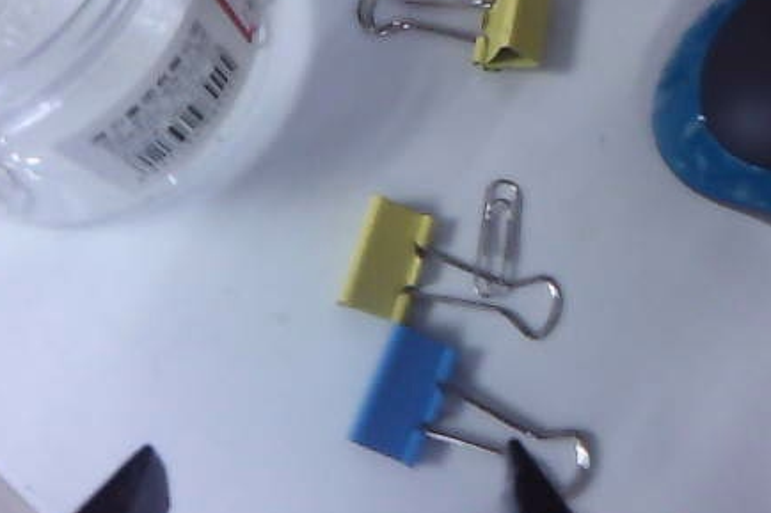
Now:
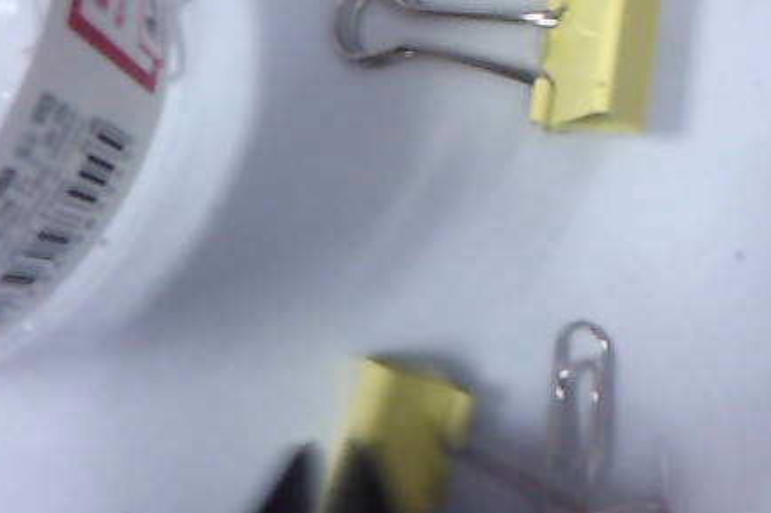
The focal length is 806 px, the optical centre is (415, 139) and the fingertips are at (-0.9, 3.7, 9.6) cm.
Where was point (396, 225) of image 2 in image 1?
[392, 125]
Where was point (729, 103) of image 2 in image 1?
[599, 50]
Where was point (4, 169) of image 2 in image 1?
[176, 56]
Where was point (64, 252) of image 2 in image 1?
[199, 127]
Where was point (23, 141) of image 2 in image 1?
[185, 44]
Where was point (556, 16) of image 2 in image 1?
[492, 1]
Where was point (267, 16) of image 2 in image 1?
[318, 9]
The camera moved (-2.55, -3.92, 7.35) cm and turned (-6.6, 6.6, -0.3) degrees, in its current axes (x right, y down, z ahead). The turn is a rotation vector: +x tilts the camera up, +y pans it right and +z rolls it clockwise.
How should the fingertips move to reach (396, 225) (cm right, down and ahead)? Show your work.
Same point in image 1: (392, 125)
Lens distortion: small
Corrected for the turn = (392, 125) rotated by (6.6, -6.6, 0.3) degrees = (298, 30)
Parallax in y = 30 - 225 = -195 px
Pixels from centre = 30 - 139 = -109 px
Depth = (focal length * move down - pixels from centre * move ahead) / parallax = (806 * (-3.92) - (-109) * 7.35) / (-195) = (-3159.52 - (-801.15)) / (-195) = -2358.37 / (-195) = 12.1 cm
Right of the camera = (x - centre x) * depth / focal length = (396 - 415) * 12.1 / 806 = -0.3 cm
Down from the camera = (y - centre y) * depth / focal length = (225 - 139) * 12.1 / 806 = 1.3 cm
Offset = (right, down, depth) - fingertips = (-0.3, 1.3, 12.1) - (-0.9, 3.7, 9.6) = (0.6, -2.4, 2.5) cm
Between the fingers? no
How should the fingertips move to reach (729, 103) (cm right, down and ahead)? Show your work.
Same point in image 1: (599, 50)
Lens distortion: small
Corrected for the turn = (599, 50) rotated by (6.6, -6.6, 0.3) degrees = (507, -42)
Parallax in x = 507 - 729 = -222 px
Pixels from centre = 507 - 415 = 92 px
Depth = (focal length * move right - pixels from centre * move ahead) / parallax = (806 * (-2.55) - 92 * 7.35) / (-222) = (-2055.3 - 676.2) / (-222) = -2731.5 / (-222) = 12.3 cm
Right of the camera = (x - centre x) * depth / focal length = (729 - 415) * 12.3 / 806 = 4.8 cm
Down from the camera = (y - centre y) * depth / focal length = (103 - 139) * 12.3 / 806 = -0.5 cm
Offset = (right, down, depth) - fingertips = (4.8, -0.5, 12.3) - (-0.9, 3.7, 9.6) = (5.7, -4.2, 2.7) cm
Between the fingers? no
